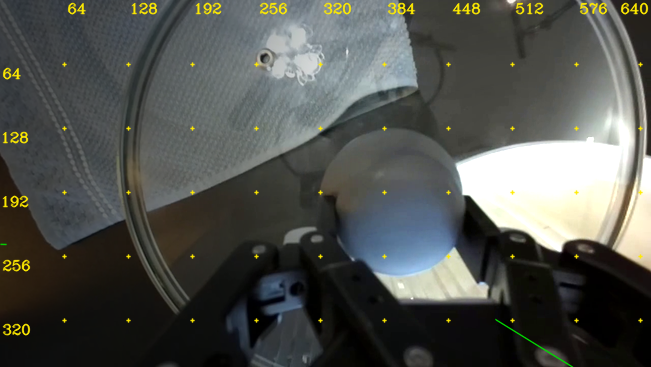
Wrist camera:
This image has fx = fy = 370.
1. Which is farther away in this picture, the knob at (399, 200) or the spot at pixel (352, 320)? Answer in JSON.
{"answer": "knob at (399, 200)"}
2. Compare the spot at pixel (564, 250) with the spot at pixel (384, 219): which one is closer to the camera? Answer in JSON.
{"answer": "spot at pixel (564, 250)"}
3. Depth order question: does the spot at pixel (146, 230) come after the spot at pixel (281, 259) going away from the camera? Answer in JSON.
{"answer": true}
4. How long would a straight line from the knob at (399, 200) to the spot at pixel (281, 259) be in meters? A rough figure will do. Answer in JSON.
{"answer_m": 0.05}
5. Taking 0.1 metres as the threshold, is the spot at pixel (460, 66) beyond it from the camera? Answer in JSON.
{"answer": true}
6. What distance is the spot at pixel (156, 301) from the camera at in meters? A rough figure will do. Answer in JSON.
{"answer_m": 0.31}
